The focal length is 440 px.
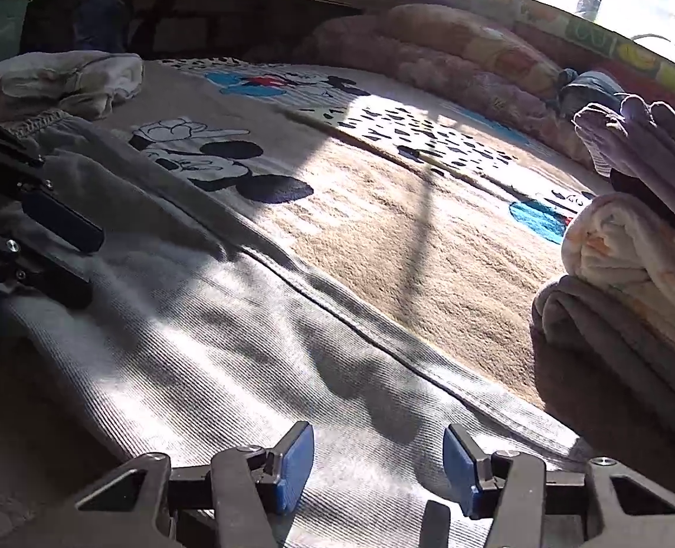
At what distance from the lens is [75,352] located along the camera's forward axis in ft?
0.501

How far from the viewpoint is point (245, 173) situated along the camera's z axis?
37.0cm

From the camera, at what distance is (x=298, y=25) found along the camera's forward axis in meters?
1.734

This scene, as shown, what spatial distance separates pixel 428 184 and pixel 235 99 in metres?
0.336

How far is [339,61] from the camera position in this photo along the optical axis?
1220 mm

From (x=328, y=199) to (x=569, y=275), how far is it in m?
0.195

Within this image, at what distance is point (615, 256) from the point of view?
231 millimetres

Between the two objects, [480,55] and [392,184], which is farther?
[480,55]

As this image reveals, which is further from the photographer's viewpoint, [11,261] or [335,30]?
[335,30]

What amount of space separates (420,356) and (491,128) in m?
0.784

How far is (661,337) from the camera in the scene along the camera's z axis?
211mm

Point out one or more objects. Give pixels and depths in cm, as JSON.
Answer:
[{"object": "trousers", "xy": [207, 337], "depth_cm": 19.4}, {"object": "waistband", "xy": [33, 122], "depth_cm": 28.8}]

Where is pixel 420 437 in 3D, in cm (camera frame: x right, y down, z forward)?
(3.4, 6.8, 17.3)

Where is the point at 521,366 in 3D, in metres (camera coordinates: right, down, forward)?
(0.108, 0.053, 0.239)

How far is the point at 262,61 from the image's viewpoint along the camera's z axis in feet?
5.221

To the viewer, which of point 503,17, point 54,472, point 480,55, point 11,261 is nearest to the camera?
point 54,472

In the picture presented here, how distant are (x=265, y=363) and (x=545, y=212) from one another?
41.6 centimetres

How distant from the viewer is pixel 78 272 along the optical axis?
0.185m
